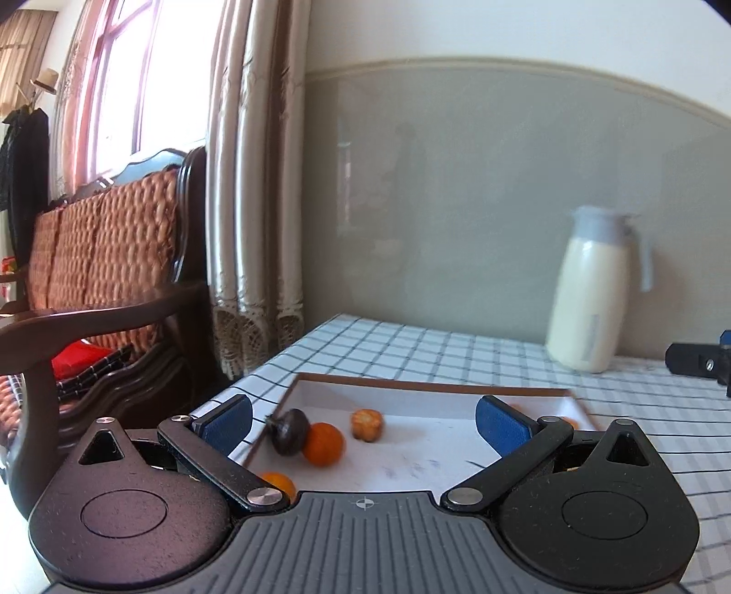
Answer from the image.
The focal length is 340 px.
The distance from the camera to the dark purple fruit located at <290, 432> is 28.8 cm.
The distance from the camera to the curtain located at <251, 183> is 61.4 cm.
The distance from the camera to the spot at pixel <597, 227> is 44.1 cm.
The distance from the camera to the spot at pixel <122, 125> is 108.1 cm.
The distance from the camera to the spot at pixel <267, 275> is 69.8 cm.
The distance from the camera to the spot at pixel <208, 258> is 70.0 cm.
